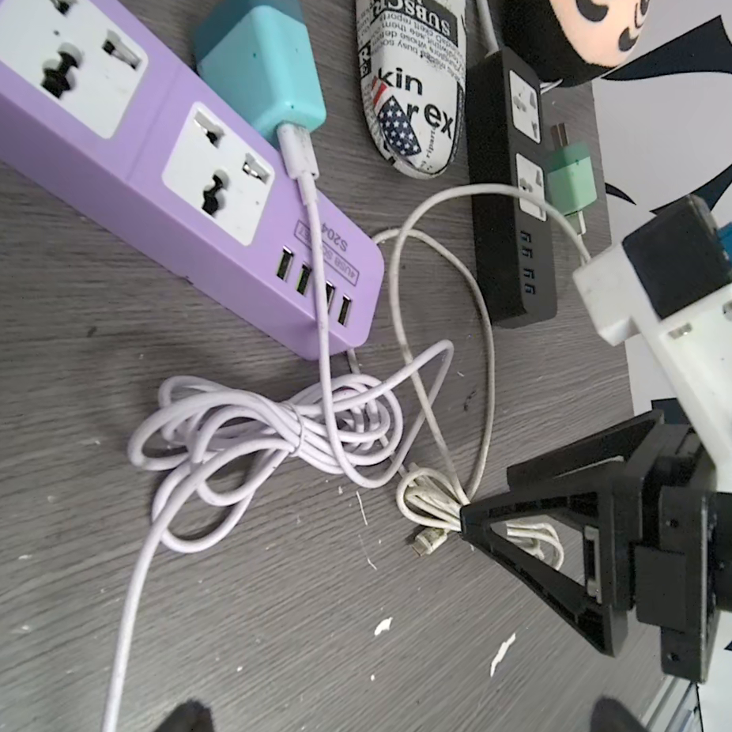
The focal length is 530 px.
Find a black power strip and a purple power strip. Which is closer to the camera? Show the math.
Black power strip: pixel (503, 100), depth ~ 33.4 cm
Purple power strip: pixel (98, 146), depth ~ 15.2 cm
Compare the depths: 15.2 < 33.4
Answer: purple power strip
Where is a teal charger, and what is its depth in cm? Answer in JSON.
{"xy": [250, 41], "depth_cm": 18.5}
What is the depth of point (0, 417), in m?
0.16
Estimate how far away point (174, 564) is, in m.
0.19
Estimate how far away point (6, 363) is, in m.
0.16
